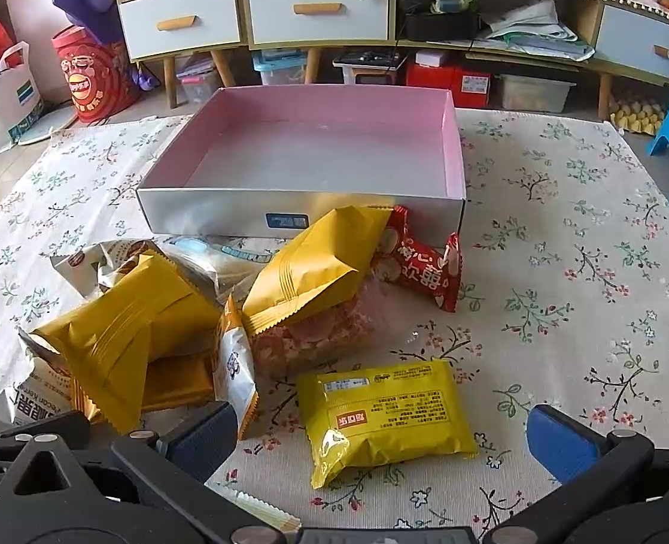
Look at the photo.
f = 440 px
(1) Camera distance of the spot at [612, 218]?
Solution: 34 cm
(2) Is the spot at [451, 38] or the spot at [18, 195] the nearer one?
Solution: The spot at [18, 195]
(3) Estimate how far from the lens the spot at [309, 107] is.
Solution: 46 cm
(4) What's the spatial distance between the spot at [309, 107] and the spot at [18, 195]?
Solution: 39 cm
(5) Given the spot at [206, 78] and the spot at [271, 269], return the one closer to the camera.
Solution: The spot at [271, 269]
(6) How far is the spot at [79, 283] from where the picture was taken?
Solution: 29 cm
